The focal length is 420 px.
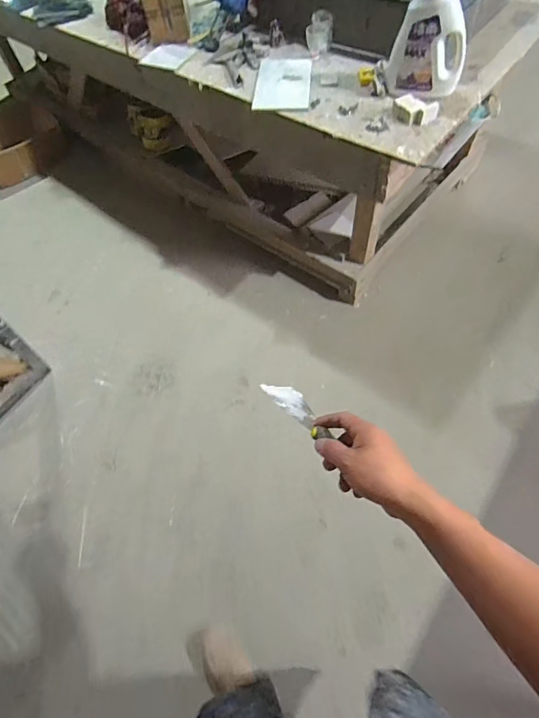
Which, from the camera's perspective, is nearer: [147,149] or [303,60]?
[303,60]

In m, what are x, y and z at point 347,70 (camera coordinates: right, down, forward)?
(0.233, -0.871, 1.235)

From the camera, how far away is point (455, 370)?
1.646 metres

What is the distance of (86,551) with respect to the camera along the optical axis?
1384 mm

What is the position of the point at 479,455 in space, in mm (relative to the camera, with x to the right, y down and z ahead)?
(727, 332, 1530)

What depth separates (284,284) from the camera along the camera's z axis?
181.4cm

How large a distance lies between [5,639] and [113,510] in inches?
18.45

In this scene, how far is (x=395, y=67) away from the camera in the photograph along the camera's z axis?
44.60 inches

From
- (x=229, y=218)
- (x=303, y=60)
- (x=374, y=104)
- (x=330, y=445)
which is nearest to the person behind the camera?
(x=330, y=445)

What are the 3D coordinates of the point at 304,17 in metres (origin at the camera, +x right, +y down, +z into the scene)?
(0.115, -1.128, 1.334)

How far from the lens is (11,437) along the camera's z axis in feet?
5.102

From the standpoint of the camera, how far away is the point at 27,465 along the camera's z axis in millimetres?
1518

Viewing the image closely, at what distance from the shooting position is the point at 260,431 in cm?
153.3

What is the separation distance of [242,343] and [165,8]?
3.969 feet

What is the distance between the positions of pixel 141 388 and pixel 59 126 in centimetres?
171.5

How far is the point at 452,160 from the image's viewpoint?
2041mm

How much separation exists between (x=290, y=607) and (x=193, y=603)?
30.2cm

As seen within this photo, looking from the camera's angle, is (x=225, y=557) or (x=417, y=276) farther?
(x=417, y=276)

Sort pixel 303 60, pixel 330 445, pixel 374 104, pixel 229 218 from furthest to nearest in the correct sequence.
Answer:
pixel 229 218 → pixel 303 60 → pixel 374 104 → pixel 330 445

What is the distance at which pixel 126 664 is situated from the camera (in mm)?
1255

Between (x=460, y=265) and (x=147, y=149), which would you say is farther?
(x=147, y=149)

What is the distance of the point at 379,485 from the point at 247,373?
1253 mm

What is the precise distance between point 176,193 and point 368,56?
129.0 cm
